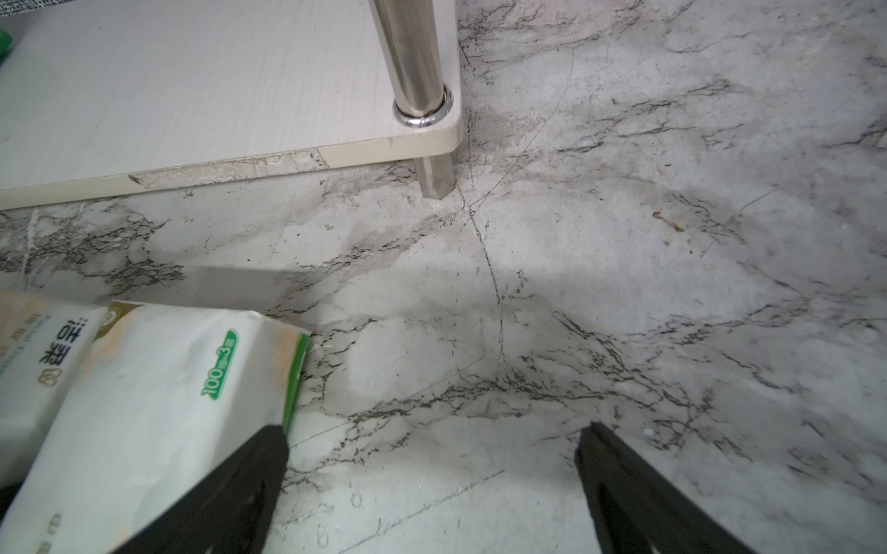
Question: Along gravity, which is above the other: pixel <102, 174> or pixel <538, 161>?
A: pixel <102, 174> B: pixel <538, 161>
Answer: A

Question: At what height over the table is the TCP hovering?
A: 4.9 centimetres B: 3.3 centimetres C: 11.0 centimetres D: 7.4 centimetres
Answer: D

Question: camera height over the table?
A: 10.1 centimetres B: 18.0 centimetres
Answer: B

